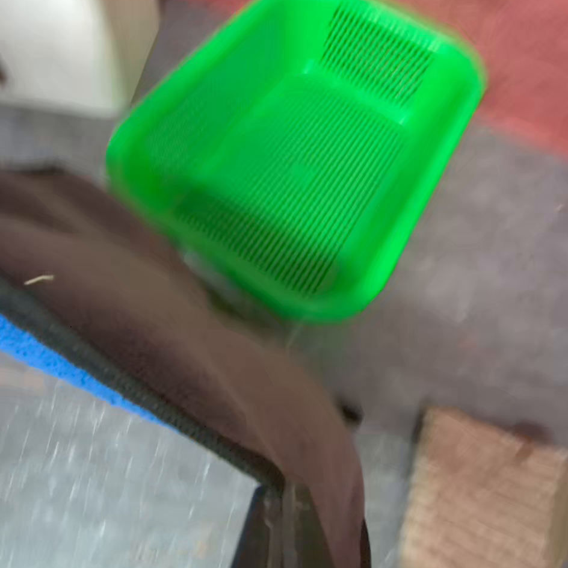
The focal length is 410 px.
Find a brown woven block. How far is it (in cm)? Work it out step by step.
Pixel: (486, 537)
Opposite edges: (410, 497), (567, 554)
Size in the image = √((567 - 410)² + (554 - 497)²) = 167 px
Actual size ≈ 13.4 cm
Distance from the camera = focal length · actual size / size in the image = 410 · 13.4 / 167 = 32.9 cm
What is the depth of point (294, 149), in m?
0.498
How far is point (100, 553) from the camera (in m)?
0.307
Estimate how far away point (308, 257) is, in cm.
43.6
